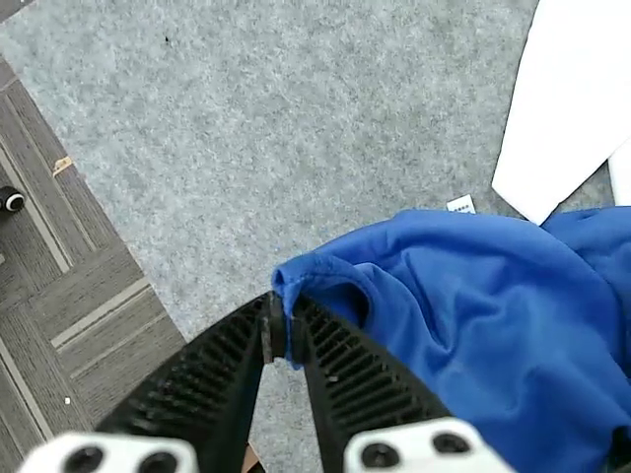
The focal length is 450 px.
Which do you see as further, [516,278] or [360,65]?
[360,65]

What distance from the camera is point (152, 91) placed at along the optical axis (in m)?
0.298

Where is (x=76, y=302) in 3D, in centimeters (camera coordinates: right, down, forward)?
(-57.5, 17.9, 114.1)

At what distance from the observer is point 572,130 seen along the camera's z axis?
0.237m

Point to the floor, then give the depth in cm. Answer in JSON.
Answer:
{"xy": [59, 296], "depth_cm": 115.0}

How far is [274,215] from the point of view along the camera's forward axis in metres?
0.282

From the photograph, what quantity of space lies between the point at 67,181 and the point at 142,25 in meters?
0.976

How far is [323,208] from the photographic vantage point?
27.5cm

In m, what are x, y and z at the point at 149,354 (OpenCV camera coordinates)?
(-0.377, 0.301, 1.102)

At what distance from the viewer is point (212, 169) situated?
11.43 inches

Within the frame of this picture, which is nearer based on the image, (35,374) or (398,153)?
(398,153)

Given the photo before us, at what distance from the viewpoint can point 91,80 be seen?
0.308 m

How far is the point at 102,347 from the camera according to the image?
3.695 feet

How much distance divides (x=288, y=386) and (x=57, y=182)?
108.5 centimetres

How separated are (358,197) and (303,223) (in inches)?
1.48

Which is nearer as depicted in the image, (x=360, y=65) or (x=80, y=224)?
(x=360, y=65)

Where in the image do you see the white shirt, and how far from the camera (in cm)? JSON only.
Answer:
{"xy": [581, 98], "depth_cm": 23.5}

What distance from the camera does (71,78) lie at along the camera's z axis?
311 mm

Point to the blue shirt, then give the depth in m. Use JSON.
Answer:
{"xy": [474, 316], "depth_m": 0.218}

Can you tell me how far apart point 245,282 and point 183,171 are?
0.083 meters
